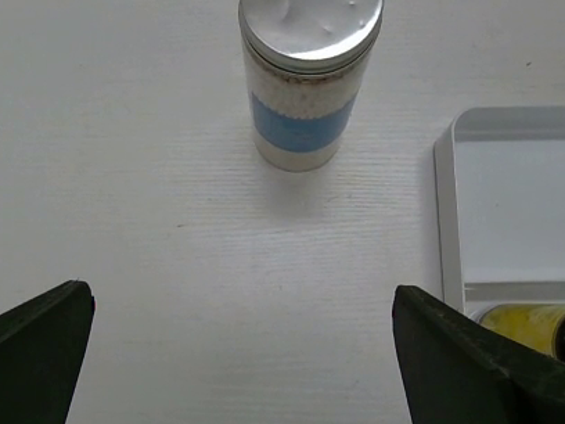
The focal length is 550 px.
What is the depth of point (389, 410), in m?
0.33
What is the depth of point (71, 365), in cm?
13.8
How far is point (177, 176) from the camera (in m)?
0.36
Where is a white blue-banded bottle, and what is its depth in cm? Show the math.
Position in the image: (310, 9)
Edge pixels: (244, 51), (369, 51)
Size in the image = 369 - 244 = 125 px
Real size ≈ 5.1 cm
Distance = focal length * real size / size in the image = 550 * 5.1 / 125 = 22.4 cm
